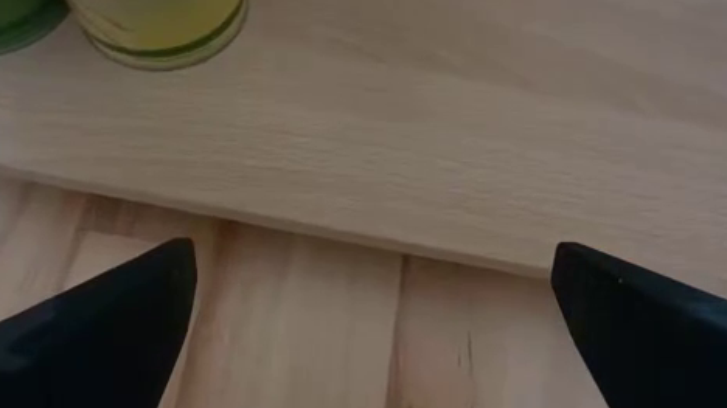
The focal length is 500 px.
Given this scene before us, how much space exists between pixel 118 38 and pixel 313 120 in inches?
2.93

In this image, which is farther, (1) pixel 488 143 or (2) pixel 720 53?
(2) pixel 720 53

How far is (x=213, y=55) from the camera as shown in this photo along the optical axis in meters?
0.190

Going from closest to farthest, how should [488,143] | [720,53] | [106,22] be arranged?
[106,22], [488,143], [720,53]

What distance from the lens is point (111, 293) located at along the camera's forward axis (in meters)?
0.076

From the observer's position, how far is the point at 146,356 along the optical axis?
0.084 m

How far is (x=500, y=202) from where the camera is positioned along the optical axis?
0.598 ft

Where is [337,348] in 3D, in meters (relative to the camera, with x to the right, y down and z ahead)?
(-0.010, 0.056, 0.199)

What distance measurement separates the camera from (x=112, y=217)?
205 mm

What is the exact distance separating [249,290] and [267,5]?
0.117 metres

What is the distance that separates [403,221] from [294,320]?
63 millimetres

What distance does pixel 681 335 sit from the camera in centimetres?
7.7

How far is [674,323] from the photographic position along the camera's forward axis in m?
0.077

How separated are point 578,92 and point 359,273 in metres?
0.116

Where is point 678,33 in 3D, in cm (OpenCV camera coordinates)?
(13.8, -7.5, 22.3)

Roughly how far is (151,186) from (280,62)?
0.224 ft

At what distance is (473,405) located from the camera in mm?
199

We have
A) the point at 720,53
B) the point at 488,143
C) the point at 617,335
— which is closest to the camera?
the point at 617,335

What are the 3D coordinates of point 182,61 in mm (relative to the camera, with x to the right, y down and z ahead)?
(-69, -54, 185)

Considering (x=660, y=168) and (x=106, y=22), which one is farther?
(x=660, y=168)

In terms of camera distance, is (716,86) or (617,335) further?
(716,86)

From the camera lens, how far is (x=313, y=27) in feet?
0.661

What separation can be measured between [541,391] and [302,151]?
133mm
